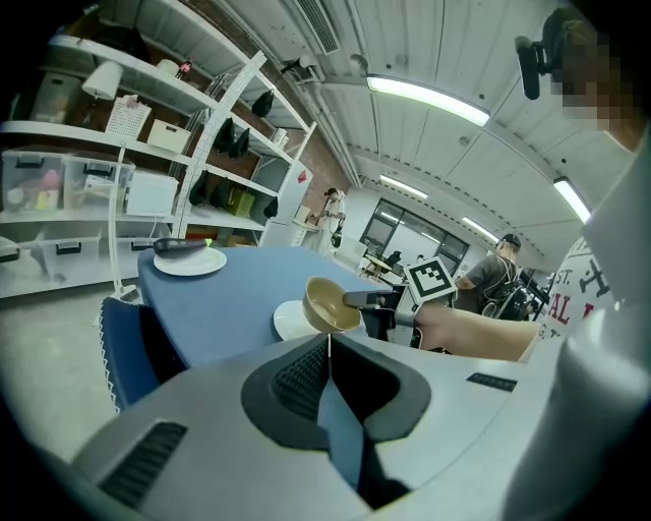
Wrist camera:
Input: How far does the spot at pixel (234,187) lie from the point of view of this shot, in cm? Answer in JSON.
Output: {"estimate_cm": 167.8}
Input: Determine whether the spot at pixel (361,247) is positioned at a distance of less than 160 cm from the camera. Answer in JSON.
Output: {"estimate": false}
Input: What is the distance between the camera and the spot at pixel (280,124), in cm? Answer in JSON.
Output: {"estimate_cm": 150.8}
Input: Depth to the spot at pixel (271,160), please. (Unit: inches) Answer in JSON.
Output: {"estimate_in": 67.0}
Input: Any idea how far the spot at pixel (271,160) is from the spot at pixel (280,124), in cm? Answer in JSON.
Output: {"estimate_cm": 47.2}
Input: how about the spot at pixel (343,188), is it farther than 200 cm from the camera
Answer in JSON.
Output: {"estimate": true}
